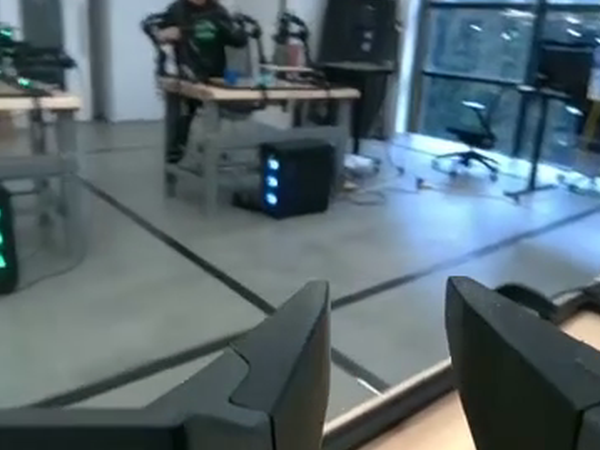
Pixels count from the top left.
Which is the far one, point (346, 322) or point (50, 59)? Point (50, 59)
Depth estimate for point (268, 102), please. 3.60 m
Check: point (438, 127) nearer than 10 m to camera? Yes
What is the Euclidean distance between point (438, 127) and point (268, 102)? 2.99 m
What is the distance between the camera and point (440, 275)? 3.01 m
What's the distance to point (52, 106) from the camera position? 2.62 m
Depth reading at point (40, 116)? 2.65 m
